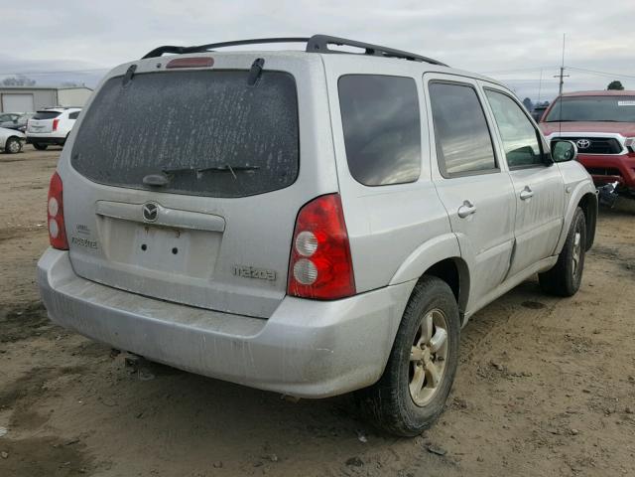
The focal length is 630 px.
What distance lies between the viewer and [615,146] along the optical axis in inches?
369

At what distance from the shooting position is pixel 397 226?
2740mm

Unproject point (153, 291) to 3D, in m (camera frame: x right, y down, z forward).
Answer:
(-0.74, 0.24, 2.83)

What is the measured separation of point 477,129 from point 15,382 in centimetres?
315

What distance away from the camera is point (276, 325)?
2465 millimetres

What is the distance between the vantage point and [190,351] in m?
2.61

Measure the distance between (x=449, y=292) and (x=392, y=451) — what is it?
2.74 feet

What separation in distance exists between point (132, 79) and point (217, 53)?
54cm

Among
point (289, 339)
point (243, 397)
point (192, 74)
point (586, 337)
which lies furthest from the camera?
point (586, 337)

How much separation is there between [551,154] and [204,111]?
2964 mm

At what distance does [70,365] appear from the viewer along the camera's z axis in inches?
156

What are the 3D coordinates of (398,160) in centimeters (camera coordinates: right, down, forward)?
(38, -37, 294)

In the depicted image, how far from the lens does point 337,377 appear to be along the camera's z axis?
2.53 metres

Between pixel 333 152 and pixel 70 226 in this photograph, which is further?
pixel 70 226

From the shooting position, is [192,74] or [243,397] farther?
[243,397]

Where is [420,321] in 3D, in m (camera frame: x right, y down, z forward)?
(0.48, 0.39, 2.95)

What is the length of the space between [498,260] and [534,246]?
28.3 inches

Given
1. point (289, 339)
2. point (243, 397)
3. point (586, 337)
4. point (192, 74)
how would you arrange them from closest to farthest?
point (289, 339) < point (192, 74) < point (243, 397) < point (586, 337)

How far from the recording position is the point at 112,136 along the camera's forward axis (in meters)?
3.07

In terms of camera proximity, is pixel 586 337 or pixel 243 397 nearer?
pixel 243 397

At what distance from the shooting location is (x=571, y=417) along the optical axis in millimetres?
3352

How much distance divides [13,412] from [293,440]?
5.04 feet

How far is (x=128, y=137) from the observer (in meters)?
2.98
